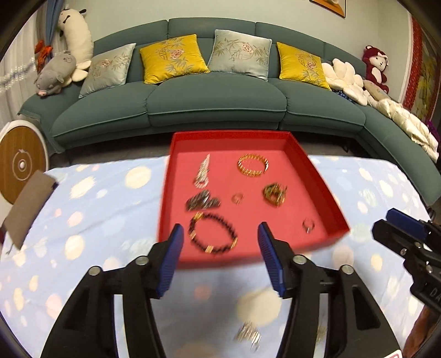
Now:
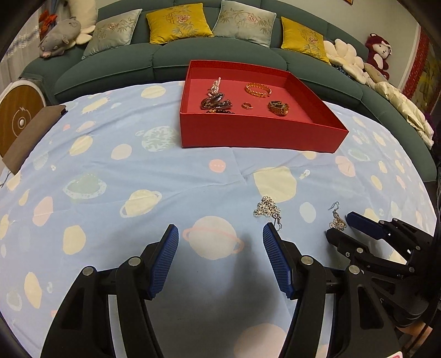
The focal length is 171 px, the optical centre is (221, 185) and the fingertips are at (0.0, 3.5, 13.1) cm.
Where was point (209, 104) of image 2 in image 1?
[195, 205]
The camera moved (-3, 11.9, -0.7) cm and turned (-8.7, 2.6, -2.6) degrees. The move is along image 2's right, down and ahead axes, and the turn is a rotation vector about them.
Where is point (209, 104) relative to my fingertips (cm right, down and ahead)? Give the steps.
Same point in image 1: (195, 205)
Lens distortion: too large to triangulate
Depth by eye: about 24.8 cm
Right of the camera: about -1.9 cm
Down from the camera: about -12.8 cm
Offset = (right, down, depth) - fingertips = (-1.9, -12.8, 24.8) - (0.0, 3.5, 13.1) = (-1.9, -16.3, 11.7) cm
If I closed now, would that point be between the fingertips? no
